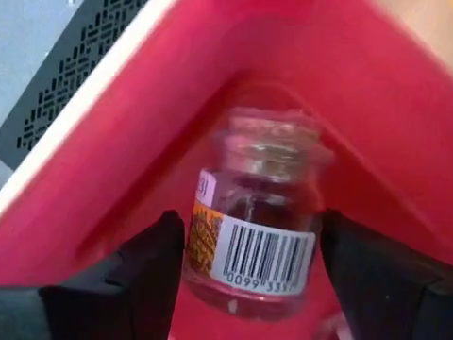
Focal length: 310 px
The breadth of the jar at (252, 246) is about 1.4 inches.
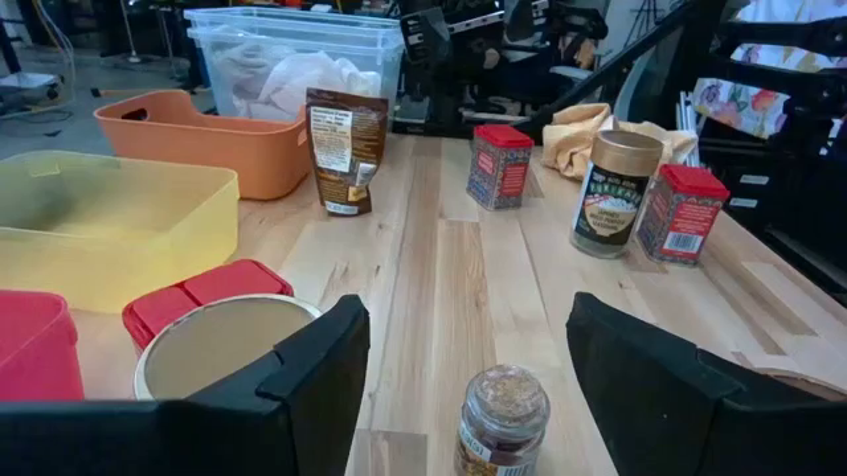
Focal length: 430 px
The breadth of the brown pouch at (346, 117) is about 3.0 inches.
